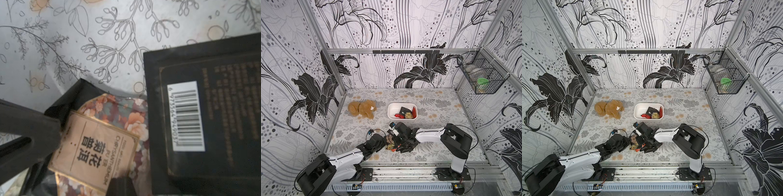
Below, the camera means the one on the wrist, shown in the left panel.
Input: I want to know how far the barcode at pixel x=186, y=117 is from the camera.
A. 3.7 inches B. 2.3 inches C. 1.4 inches
Output: A. 3.7 inches
Input: What gripper opening do I need for the barcode at pixel x=186, y=117?
Output: 0.6 inches
Input: Estimate the true distance between the barcode at pixel x=186, y=117 and the floral tea bag at pixel x=104, y=139.
A. 2.0 inches B. 0.9 inches
Output: A. 2.0 inches
